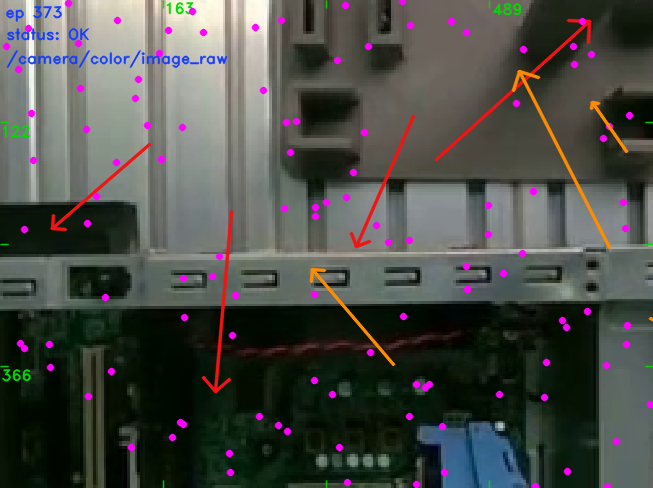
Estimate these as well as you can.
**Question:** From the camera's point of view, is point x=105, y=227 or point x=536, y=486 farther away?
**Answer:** point x=536, y=486

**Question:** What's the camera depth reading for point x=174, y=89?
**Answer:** approximately 0.465 m

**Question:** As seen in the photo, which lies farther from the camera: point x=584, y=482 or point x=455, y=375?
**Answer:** point x=455, y=375

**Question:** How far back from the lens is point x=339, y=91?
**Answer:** approximately 0.417 m

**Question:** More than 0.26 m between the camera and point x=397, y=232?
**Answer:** yes

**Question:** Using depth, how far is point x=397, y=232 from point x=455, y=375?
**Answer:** approximately 0.076 m

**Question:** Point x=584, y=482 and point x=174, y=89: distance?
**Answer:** approximately 0.274 m

